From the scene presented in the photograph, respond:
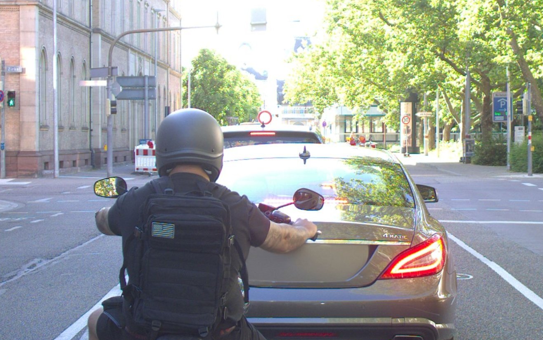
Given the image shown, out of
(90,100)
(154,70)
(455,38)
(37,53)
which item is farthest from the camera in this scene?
(154,70)

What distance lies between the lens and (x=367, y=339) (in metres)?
7.86

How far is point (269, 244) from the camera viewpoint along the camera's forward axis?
17.1 feet

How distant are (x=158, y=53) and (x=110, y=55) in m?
17.1

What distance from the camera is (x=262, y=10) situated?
51.5 m

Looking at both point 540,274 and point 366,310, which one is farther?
point 540,274

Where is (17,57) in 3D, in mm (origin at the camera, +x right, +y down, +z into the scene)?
(-8642, -3797, 48483)

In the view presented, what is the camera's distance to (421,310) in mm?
7866

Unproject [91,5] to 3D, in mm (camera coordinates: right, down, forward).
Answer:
(-7283, -6609, 57344)

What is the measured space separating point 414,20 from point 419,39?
115cm

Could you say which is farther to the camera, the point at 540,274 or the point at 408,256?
the point at 540,274

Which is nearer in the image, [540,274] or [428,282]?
[428,282]

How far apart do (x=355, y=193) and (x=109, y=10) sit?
53.0 metres

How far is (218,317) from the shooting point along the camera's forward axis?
4974mm

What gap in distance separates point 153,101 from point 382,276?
70.1 metres

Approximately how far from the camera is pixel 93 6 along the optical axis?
58.3m

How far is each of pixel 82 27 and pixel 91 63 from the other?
2459 millimetres

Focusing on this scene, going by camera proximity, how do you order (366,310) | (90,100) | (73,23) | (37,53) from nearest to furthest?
(366,310), (37,53), (73,23), (90,100)

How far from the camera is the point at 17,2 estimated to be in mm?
48482

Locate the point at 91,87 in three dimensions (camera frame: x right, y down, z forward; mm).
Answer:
(-7307, -3344, 57682)

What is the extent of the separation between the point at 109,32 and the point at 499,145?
70.7 feet

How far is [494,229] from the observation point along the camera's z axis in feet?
74.9

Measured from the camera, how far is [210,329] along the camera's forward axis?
490 centimetres
